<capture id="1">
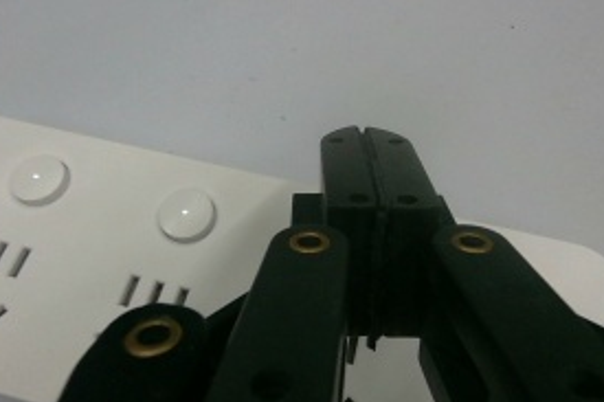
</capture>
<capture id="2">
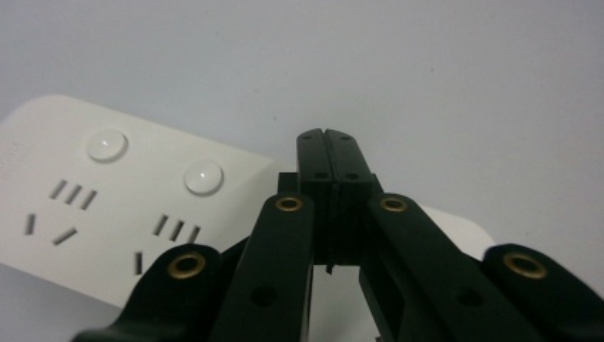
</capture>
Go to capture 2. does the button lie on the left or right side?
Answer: Left
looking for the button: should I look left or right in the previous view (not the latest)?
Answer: Left
